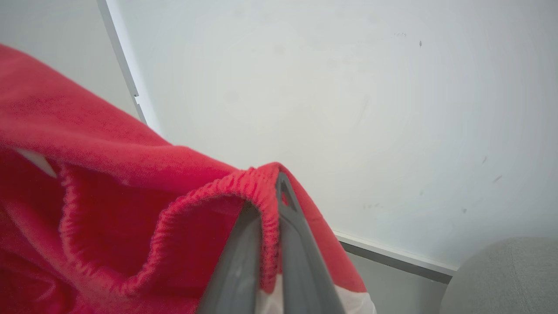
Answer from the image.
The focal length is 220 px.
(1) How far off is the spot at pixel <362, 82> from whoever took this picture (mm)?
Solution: approximately 447 millimetres
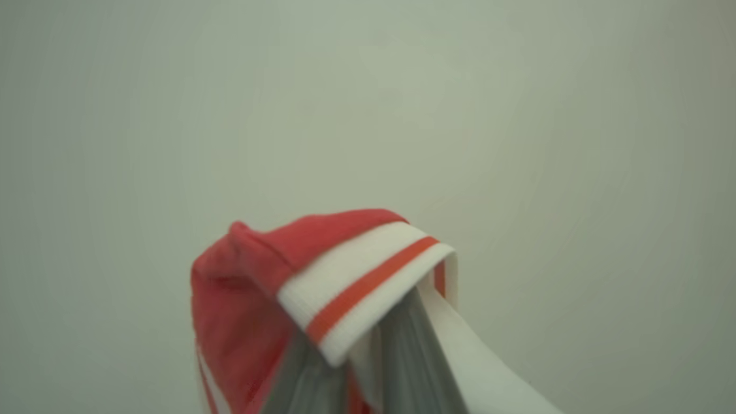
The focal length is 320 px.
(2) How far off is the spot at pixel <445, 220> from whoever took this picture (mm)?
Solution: approximately 685 millimetres
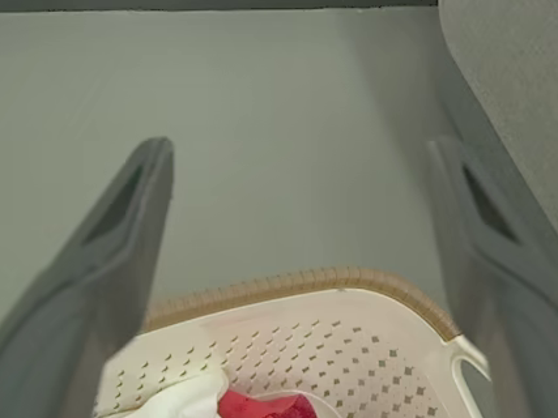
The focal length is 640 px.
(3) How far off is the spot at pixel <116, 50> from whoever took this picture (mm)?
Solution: approximately 569 millimetres
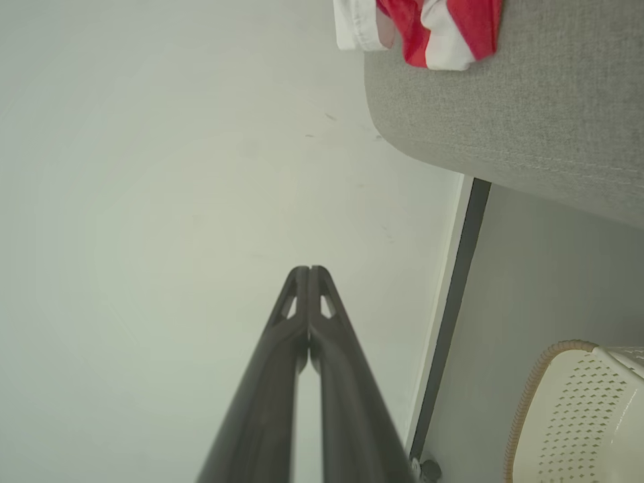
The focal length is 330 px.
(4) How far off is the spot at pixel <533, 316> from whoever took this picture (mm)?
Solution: approximately 593 millimetres
